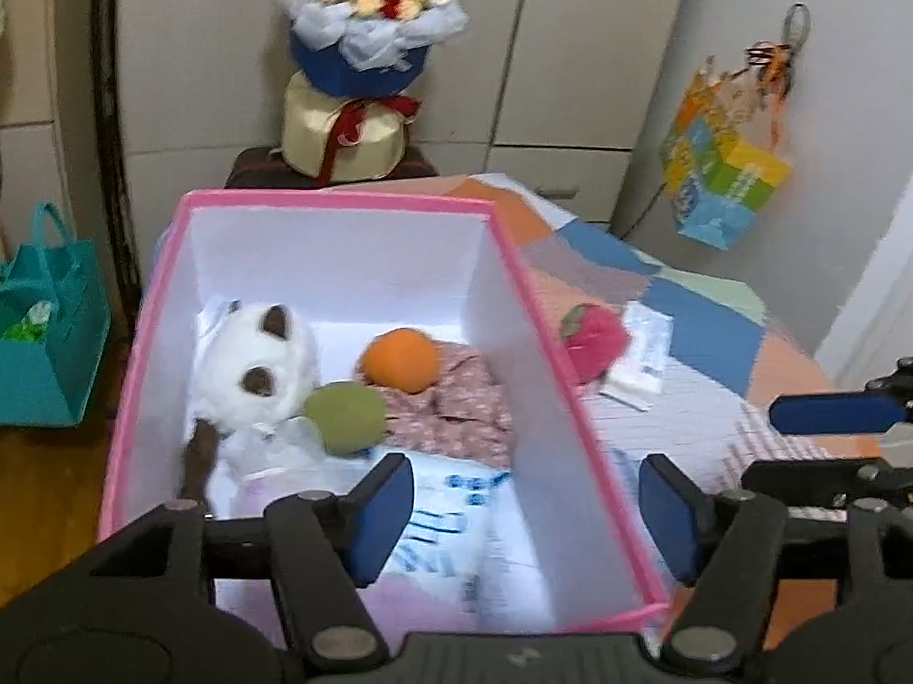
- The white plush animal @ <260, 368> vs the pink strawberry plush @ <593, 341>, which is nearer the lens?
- the white plush animal
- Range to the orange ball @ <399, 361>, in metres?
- about 0.356 metres
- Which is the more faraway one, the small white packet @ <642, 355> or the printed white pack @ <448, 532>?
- the small white packet
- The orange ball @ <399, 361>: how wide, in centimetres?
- about 4.7 centimetres
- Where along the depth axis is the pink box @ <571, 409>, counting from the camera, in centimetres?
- about 28.4 centimetres
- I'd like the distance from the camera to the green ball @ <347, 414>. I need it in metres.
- about 0.326 metres
